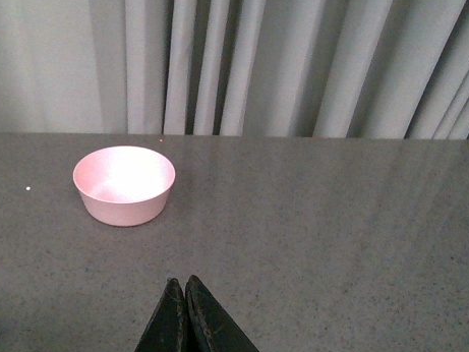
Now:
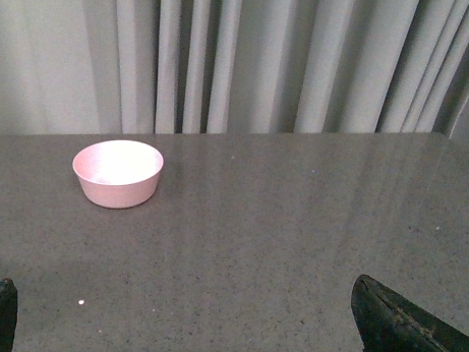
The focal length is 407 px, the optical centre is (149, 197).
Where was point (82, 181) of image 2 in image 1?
[84, 196]
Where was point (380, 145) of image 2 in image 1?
[412, 155]
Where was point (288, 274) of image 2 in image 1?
[317, 314]
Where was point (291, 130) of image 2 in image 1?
[312, 133]
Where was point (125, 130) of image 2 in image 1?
[131, 128]
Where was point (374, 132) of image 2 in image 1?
[404, 138]
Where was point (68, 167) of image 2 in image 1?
[68, 174]
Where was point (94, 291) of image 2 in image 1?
[96, 332]
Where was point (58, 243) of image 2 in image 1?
[55, 269]
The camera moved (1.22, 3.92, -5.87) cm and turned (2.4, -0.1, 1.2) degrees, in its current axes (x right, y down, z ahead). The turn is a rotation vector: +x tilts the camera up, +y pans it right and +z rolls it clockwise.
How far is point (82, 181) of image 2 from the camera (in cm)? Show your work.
Same point in image 1: (84, 196)
Lens distortion: small
With the camera's turn undone = (84, 196) rotated by (-2.4, 0.1, -1.2) degrees = (85, 214)
Shift in y = 214 − 181 = 33 px
Pixels from centre = 214 − 197 = 17 px
Depth = (focal length × move down − pixels from centre × move ahead) / shift = (407 × 3.92 − 17 × (-5.87)) / 33 = (1595.44 − (-99.79)) / 33 = 1695.23 / 33 = 51.4 cm
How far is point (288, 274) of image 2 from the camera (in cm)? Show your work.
Same point in image 1: (317, 314)
Lens distortion: small
With the camera's turn undone = (317, 314) rotated by (-2.4, 0.1, -1.2) degrees = (323, 329)
Shift in y = 329 − 274 = 55 px
Pixels from centre = 329 − 197 = 132 px
Depth = (focal length × move down − pixels from centre × move ahead) / shift = (407 × 3.92 − 132 × (-5.87)) / 55 = (1595.44 − (-774.84)) / 55 = 2370.28 / 55 = 43.1 cm
